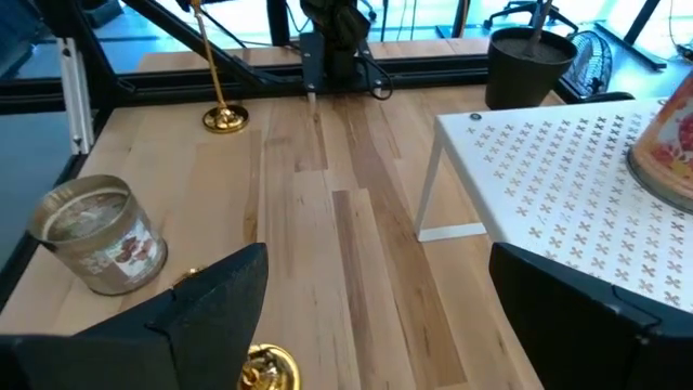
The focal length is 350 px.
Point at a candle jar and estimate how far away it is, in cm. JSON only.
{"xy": [90, 225], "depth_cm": 29.8}
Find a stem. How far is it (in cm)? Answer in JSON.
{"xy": [531, 49], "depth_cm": 50.3}
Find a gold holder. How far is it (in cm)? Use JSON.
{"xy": [224, 119], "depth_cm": 51.2}
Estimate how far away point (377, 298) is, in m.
0.336
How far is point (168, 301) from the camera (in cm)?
6.7
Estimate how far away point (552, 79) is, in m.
0.496
